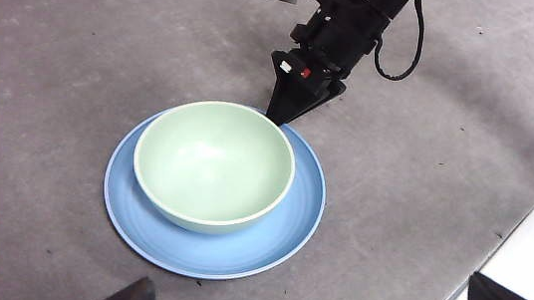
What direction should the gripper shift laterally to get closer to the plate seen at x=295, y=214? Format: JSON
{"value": "left"}
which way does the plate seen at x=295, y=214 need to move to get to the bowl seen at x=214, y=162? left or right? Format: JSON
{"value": "left"}
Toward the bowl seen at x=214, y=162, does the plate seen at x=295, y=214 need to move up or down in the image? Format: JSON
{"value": "up"}
